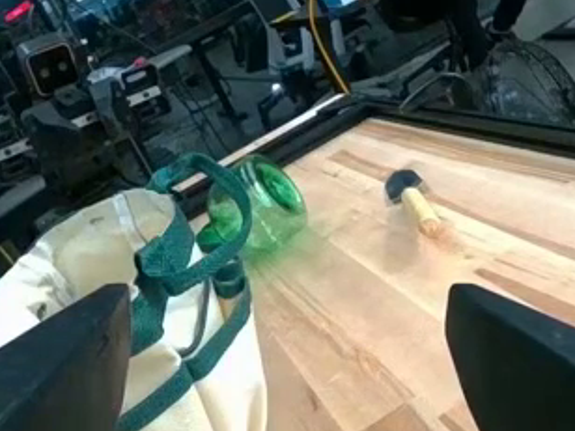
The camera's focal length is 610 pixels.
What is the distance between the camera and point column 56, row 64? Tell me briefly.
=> Around 565 millimeters.
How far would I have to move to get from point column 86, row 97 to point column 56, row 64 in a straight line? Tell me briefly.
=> I get 46 millimeters.
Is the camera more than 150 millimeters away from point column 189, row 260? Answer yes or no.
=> yes
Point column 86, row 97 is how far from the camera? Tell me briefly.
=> Around 564 millimeters.
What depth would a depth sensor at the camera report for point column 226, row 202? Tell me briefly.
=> It's about 582 millimeters away.
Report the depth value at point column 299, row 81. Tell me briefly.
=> That's 3259 millimeters.
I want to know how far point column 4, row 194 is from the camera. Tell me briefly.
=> It's roughly 1138 millimeters from the lens.
